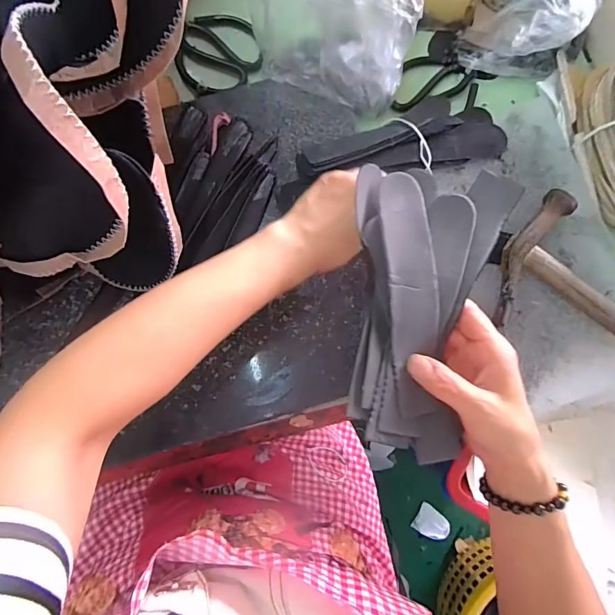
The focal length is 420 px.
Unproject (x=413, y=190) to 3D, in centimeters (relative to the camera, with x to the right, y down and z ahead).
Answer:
(7.9, -8.8, 31.7)

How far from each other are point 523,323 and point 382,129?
236 millimetres

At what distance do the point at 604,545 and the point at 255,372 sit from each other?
1.976 feet

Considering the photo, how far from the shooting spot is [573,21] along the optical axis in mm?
414

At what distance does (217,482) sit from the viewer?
493 millimetres

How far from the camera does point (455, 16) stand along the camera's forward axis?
47.1cm

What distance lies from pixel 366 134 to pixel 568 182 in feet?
0.692

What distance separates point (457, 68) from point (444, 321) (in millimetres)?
319

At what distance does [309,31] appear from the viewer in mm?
414

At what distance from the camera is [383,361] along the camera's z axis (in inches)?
12.25

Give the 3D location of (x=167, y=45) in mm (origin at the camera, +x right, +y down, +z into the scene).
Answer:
(-103, -194, 314)

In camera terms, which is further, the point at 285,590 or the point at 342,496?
the point at 342,496

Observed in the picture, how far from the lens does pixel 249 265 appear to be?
1.025ft

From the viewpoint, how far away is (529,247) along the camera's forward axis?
39.4 centimetres

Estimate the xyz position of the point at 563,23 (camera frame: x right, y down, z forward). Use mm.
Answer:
(252, -279, 418)

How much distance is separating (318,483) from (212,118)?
0.411 m

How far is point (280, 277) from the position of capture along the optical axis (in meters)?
0.324

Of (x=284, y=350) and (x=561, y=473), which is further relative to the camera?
(x=561, y=473)

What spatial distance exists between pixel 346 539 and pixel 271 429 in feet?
0.459

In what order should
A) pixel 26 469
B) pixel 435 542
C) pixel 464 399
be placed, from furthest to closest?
pixel 435 542, pixel 464 399, pixel 26 469

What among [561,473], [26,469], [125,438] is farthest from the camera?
[561,473]

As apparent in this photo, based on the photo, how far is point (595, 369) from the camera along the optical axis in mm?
402

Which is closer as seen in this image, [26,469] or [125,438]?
[26,469]
